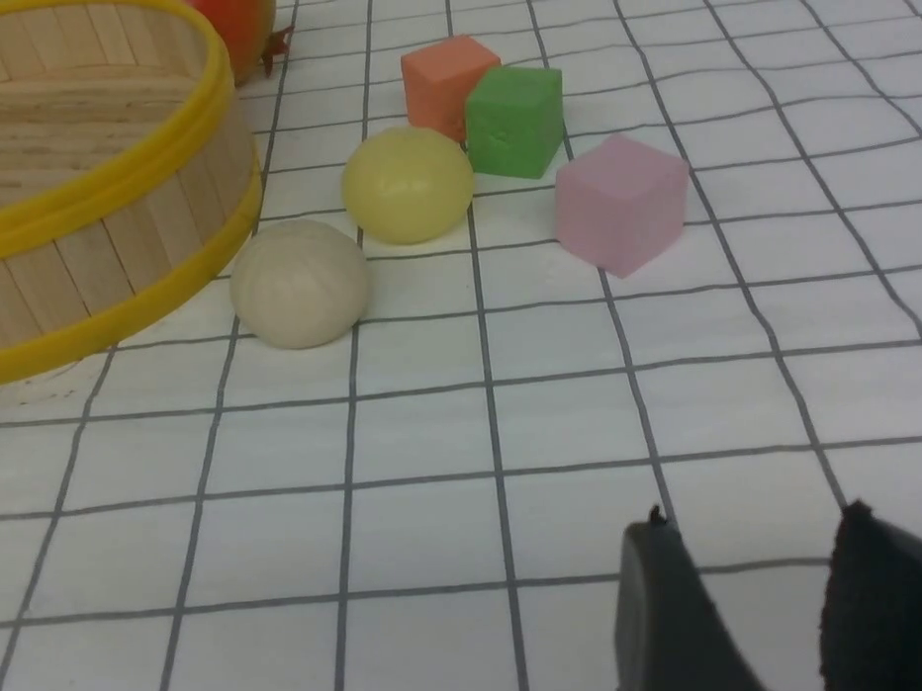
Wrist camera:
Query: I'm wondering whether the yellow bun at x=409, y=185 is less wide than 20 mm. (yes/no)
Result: No.
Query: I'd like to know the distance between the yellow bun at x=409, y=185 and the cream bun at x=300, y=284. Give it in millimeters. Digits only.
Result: 68
